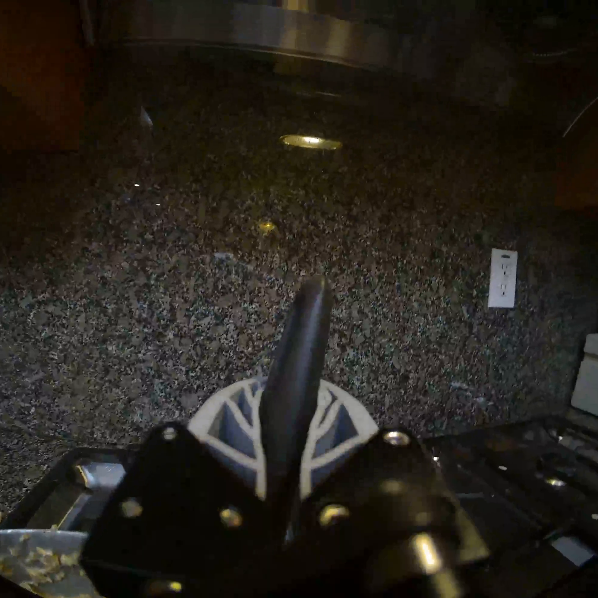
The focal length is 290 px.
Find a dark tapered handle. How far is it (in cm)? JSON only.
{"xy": [287, 403], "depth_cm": 9.9}
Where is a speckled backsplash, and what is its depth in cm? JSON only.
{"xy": [97, 318], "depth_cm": 41.8}
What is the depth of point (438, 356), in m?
0.520
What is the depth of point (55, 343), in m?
0.409
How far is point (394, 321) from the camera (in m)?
0.500
